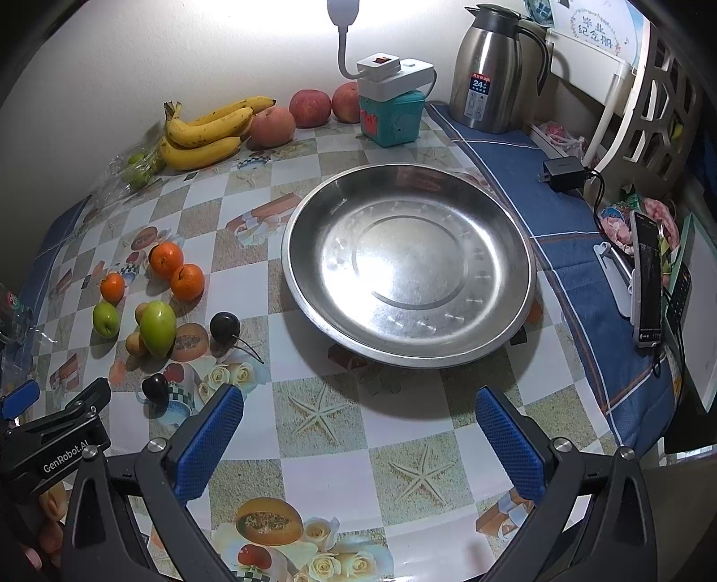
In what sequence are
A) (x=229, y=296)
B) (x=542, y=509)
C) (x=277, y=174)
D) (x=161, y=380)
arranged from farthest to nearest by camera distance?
(x=277, y=174) > (x=229, y=296) > (x=161, y=380) > (x=542, y=509)

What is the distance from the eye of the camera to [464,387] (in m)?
0.201

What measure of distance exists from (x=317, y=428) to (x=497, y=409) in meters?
0.142

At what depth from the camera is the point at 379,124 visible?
1.063ft

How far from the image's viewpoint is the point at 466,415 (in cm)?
19.1

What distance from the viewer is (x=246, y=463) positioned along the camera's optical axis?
0.575 feet

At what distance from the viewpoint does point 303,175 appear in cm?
32.6

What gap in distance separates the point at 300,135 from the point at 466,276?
0.354 m

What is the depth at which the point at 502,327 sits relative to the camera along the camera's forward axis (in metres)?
0.196

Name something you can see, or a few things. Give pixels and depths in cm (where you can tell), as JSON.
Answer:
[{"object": "steel thermos", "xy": [491, 67]}, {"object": "power strip", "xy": [399, 80], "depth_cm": 25.8}, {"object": "steel plate", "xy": [511, 233], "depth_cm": 24.2}]

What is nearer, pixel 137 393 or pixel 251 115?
pixel 137 393

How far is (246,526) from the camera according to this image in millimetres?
145

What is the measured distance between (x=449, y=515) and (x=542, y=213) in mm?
365

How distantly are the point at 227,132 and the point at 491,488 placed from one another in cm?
55.1

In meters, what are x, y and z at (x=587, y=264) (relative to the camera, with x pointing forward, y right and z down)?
(0.257, 0.294, -0.055)

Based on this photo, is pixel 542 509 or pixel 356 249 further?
pixel 356 249

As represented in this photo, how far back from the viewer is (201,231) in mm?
290

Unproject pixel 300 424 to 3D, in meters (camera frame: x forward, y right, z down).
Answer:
(0.192, -0.043, 0.088)
